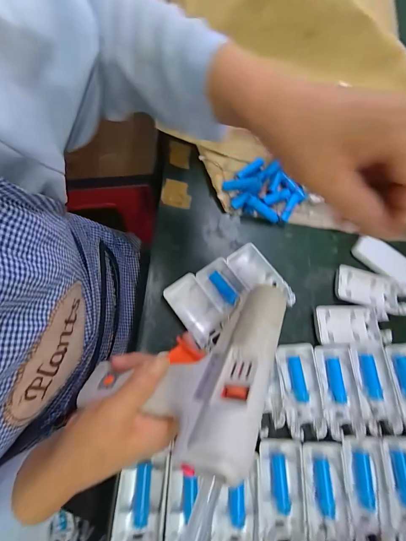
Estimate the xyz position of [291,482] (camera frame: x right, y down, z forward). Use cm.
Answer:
(8.8, 21.0, 26.5)

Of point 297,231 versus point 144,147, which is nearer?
point 297,231

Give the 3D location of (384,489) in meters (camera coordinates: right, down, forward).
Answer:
(0.184, 0.222, 0.270)

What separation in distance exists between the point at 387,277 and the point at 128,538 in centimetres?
41.0

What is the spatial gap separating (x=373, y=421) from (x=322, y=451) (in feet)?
0.217

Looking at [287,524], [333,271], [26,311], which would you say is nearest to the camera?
[26,311]

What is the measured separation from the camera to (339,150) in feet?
0.518

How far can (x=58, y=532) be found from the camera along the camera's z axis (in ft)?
1.990

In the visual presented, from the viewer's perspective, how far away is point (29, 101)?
0.591 feet

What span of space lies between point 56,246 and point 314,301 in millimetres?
303

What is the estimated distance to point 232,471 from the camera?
0.150m

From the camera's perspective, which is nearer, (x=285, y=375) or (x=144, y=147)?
(x=285, y=375)

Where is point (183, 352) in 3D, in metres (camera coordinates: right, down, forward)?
(-0.019, 0.078, 0.255)

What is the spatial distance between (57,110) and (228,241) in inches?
9.18

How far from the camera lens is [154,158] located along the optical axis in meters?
0.600

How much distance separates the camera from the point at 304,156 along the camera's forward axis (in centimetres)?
17.4

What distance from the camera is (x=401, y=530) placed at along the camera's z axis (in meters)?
0.260

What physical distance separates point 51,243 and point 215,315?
0.189 meters

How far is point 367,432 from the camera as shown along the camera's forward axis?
29.0 centimetres

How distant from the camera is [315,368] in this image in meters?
0.305

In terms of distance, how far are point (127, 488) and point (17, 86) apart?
1.119ft

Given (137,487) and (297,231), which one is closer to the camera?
(137,487)

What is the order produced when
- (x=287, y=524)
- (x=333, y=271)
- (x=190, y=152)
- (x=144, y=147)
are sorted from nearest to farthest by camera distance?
(x=287, y=524) → (x=333, y=271) → (x=190, y=152) → (x=144, y=147)
